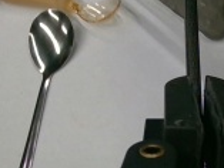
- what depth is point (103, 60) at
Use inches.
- It's roughly 9.6 inches from the lens.
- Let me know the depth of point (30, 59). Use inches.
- Looks like 10.3 inches.
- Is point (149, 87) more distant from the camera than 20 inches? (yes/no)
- no
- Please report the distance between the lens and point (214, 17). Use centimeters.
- 20.9 centimeters from the camera.
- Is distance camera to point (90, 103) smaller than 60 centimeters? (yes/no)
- yes
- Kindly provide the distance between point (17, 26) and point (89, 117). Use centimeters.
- Estimated: 11.7 centimeters.
